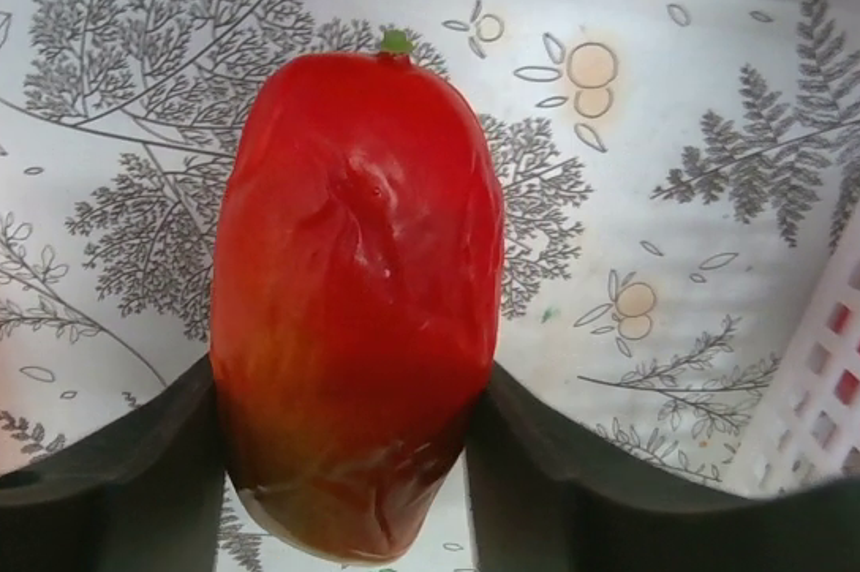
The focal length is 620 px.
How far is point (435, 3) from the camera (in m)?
0.129
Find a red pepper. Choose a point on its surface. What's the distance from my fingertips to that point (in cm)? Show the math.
Where the fingertips would meet: at (350, 365), depth: about 14.9 cm
Red pepper: at (361, 234), depth: about 9.9 cm
Forward = object depth - fingertip depth = 9.9 - 14.9 = -5.0 cm
Right of the fingertips: about 0.2 cm
Down from the fingertips: about -2.7 cm
Straight-line distance = sqrt(forward^2 + right^2 + down^2) = sqrt((-5.0)^2 + 0.2^2 + (-2.7)^2) = 5.7 cm
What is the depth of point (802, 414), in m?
0.162
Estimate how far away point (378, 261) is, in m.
0.101
